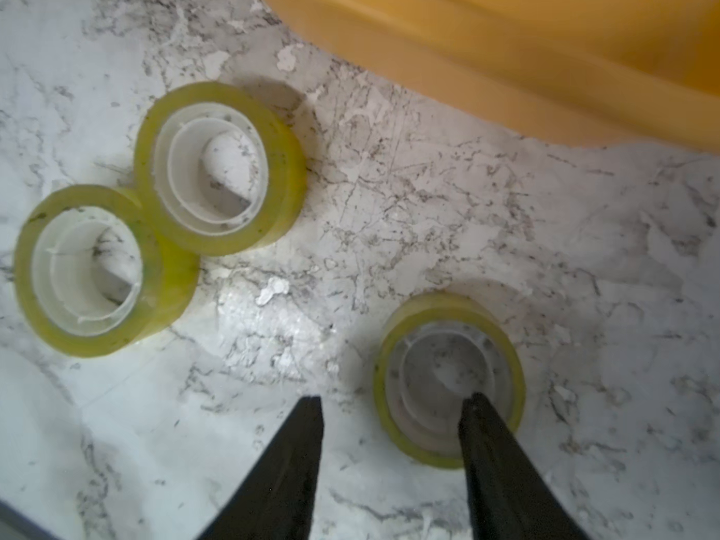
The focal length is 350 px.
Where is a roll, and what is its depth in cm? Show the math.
Position in the image: (91, 309)
Opposite edges: (36, 332), (147, 222)
Size in pixels = sqrt((147 - 36)^2 + (332 - 222)^2) = 156 px
Actual size: about 4.7 cm
Distance from the camera = focal length * actual size / size in pixels = 350 * 4.7 / 156 = 10.5 cm
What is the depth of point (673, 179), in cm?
10.8
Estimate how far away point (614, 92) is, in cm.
4.6
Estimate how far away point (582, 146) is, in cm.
10.7
